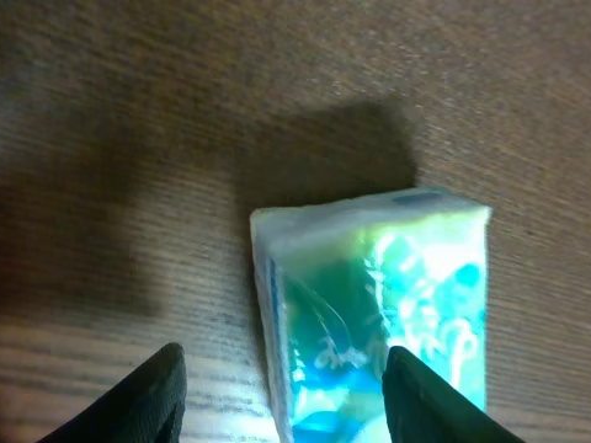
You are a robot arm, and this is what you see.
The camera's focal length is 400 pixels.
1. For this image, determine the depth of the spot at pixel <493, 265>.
5.4 in
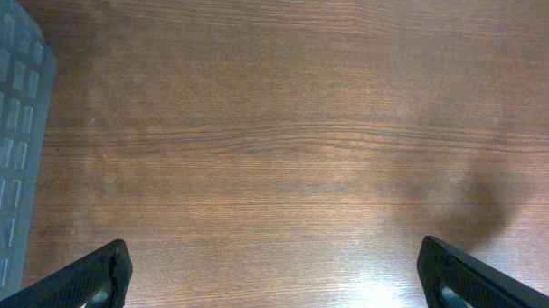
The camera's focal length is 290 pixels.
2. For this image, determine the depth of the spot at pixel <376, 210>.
14.8 in
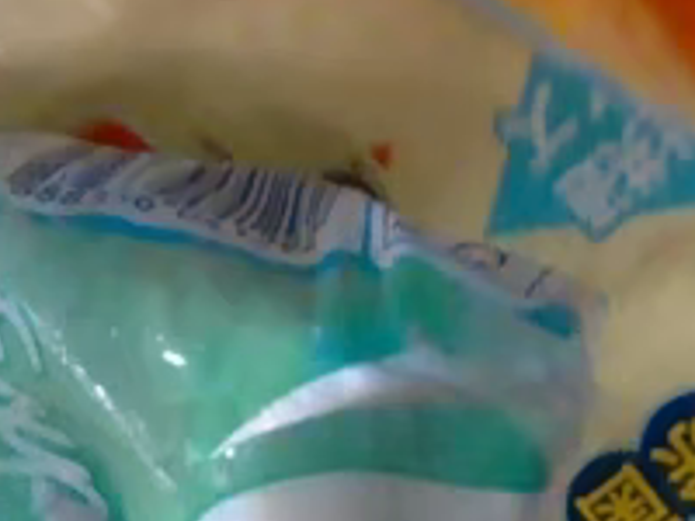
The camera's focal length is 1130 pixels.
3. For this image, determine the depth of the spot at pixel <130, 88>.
4.1 in
